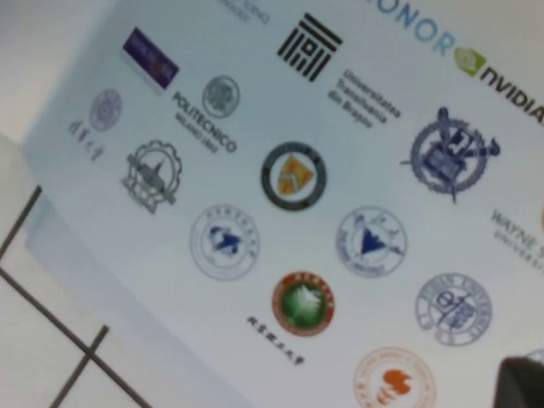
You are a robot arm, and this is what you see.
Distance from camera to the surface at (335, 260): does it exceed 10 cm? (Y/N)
Y

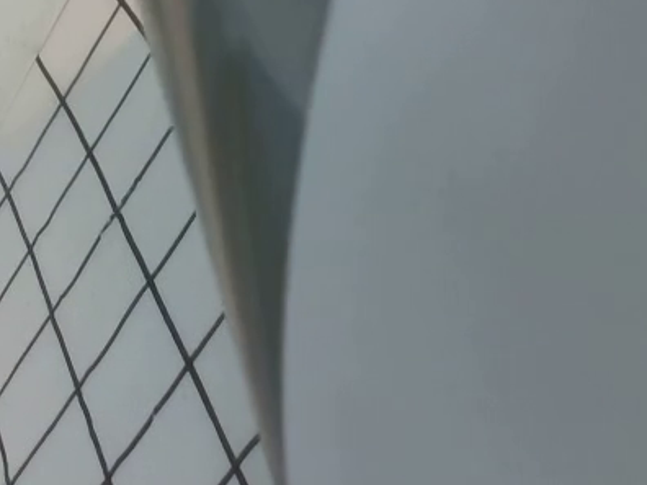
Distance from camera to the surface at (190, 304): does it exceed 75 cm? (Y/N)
N

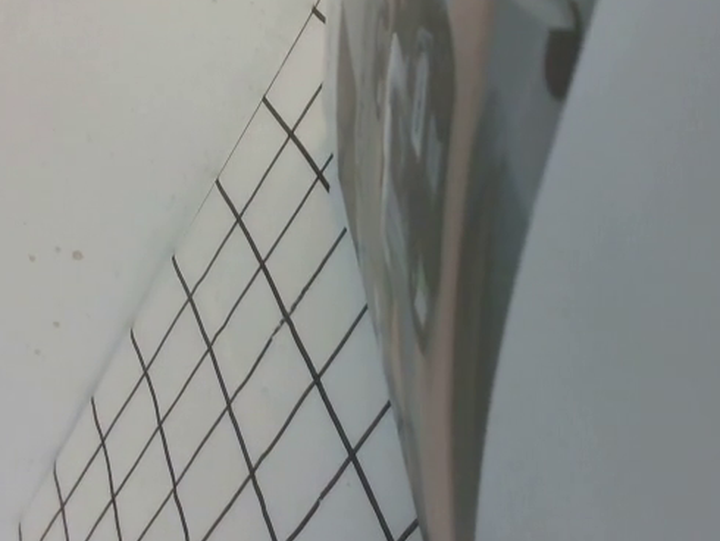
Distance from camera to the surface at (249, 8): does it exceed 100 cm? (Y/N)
N

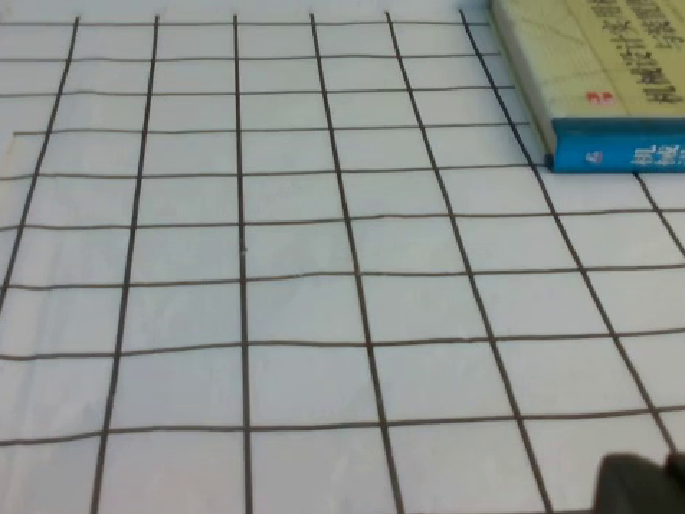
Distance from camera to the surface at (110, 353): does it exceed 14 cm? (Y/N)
Y

